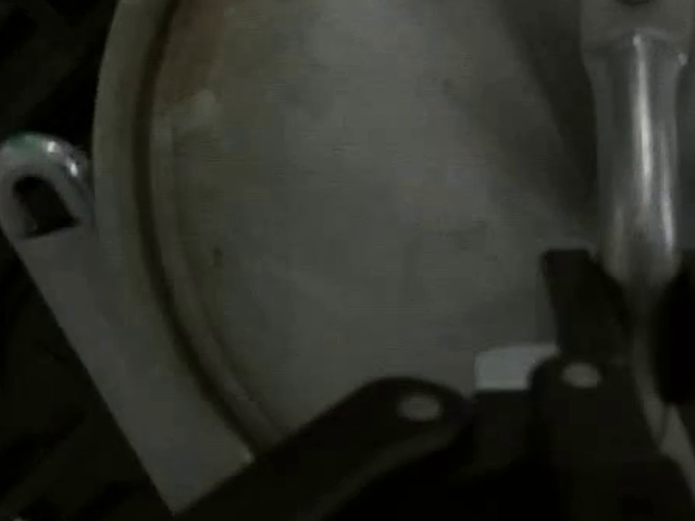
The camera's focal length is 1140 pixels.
Question: What's the range from the camera to the lid at (392, 98)? (Unit: millimeters)
Answer: about 192 millimeters

Question: What's the depth to the spot at pixel (0, 364)? (Unit: millimeters)
Answer: about 492 millimeters

Question: Give the 3D distance separating the spot at pixel (0, 364) and the lid at (392, 98). (Unit: millimeters)
Answer: about 343 millimeters

Question: I'm trying to figure out if the spot at pixel (150, 216) or the spot at pixel (392, 465) is closer to the camera. Which?
Answer: the spot at pixel (392, 465)

Question: Please tell me the depth of the spot at pixel (604, 311) as seen from the camera. (Unit: millimeters)
Answer: about 146 millimeters

Question: Let me know the depth of the spot at pixel (417, 461). (Unit: millimeters)
Answer: about 113 millimeters

Question: does the spot at pixel (462, 174) exceed 98 millimeters in distance from the camera
Answer: yep

Question: Along the viewing direction, how far away is the spot at pixel (78, 234)? (Unit: millimeters)
Answer: about 297 millimeters

